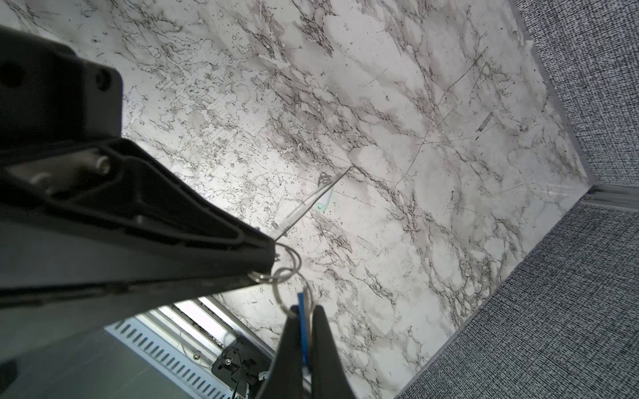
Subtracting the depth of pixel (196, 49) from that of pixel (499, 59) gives 3.8 inches.
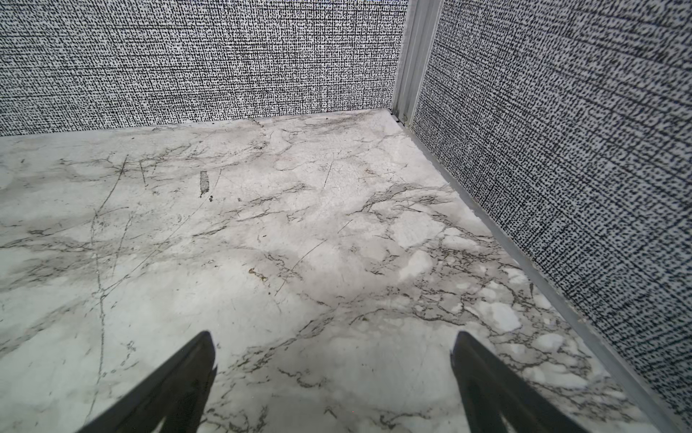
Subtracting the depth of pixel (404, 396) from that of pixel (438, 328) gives 1.1 inches.
